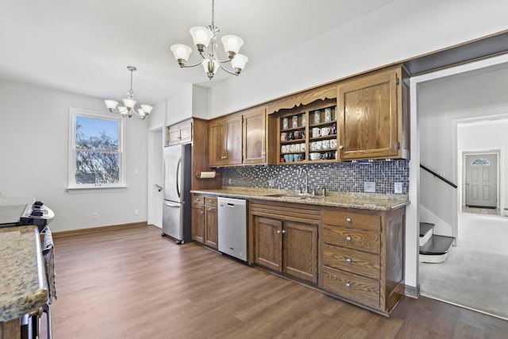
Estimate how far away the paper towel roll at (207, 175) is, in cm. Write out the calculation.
Edges: (199, 175), (215, 174)
Actual size ≈ 28.5 cm
Size in the image = √((215 - 199)² + (175 - 174)²) = 16 px
Focal length ≈ 250 px
Distance = focal length · actual size / size in the image = 250 · 28.5 / 16 = 445.3 cm
